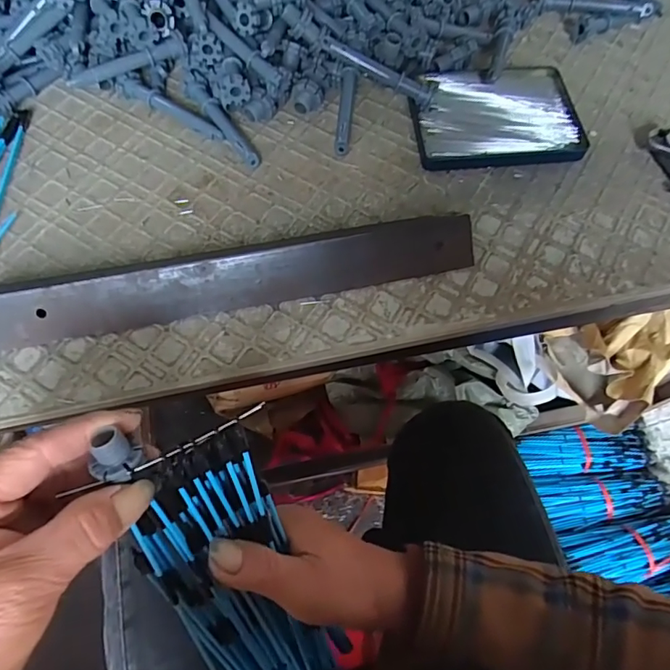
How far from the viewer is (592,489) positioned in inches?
36.63

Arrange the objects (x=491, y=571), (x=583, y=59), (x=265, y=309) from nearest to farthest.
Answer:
(x=491, y=571) < (x=265, y=309) < (x=583, y=59)

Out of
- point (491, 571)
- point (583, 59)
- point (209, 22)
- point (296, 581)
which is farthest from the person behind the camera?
point (583, 59)

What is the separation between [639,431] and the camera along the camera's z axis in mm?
1039

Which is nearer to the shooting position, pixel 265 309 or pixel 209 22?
pixel 265 309

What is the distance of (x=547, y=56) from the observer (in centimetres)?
43.0

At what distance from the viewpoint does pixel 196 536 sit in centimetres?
24.3

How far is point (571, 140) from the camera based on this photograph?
37.9 cm

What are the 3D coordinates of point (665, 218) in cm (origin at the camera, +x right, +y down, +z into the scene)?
(24.5, -8.6, 36.1)

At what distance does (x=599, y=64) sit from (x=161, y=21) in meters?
0.37

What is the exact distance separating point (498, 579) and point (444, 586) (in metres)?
0.03

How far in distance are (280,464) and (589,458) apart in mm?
617

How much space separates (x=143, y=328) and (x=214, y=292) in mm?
52

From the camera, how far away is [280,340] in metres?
0.32

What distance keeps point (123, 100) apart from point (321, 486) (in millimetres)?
834

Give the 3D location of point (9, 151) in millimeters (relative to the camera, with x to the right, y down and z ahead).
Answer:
(-243, -137, 364)

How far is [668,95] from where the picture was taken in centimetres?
41.5

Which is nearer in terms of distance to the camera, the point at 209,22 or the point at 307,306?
the point at 307,306

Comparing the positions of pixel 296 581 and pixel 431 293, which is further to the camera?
pixel 431 293

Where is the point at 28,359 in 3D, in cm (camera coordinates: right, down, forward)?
(-19.1, 1.5, 30.5)

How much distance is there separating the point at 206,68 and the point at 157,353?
0.764 feet

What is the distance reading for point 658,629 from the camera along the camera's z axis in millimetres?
250

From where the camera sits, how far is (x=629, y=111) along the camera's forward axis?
1.328 feet
